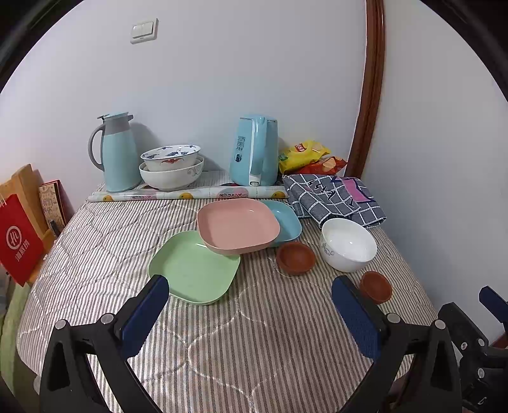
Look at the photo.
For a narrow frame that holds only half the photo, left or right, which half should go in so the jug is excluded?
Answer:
right
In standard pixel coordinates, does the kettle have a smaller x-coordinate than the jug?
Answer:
no
